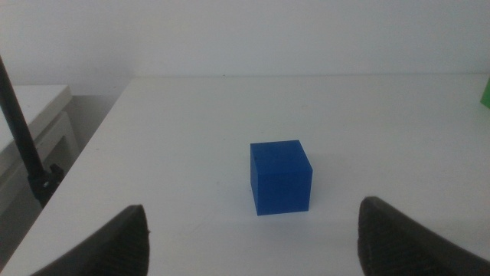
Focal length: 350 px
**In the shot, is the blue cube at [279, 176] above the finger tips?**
yes

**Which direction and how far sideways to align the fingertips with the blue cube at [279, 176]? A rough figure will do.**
right 3 cm

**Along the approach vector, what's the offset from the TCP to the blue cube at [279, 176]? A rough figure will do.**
18 cm

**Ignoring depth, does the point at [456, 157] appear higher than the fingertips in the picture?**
yes

